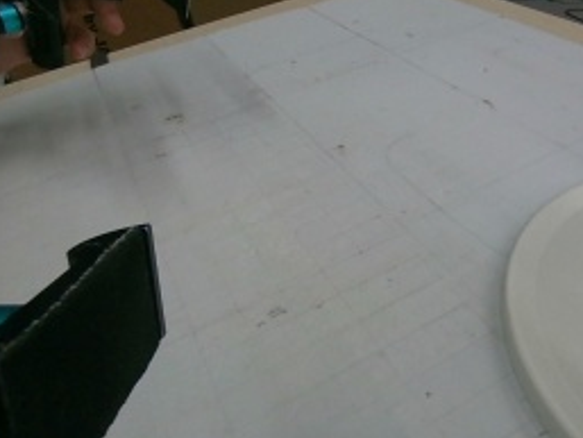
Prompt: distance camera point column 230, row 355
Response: About 230 mm from the camera.

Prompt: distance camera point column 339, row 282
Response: About 250 mm from the camera.

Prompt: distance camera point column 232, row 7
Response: About 1887 mm from the camera.

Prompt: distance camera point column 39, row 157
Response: About 414 mm from the camera.

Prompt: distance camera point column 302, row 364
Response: About 218 mm from the camera.

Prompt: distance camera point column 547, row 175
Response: About 281 mm from the camera.

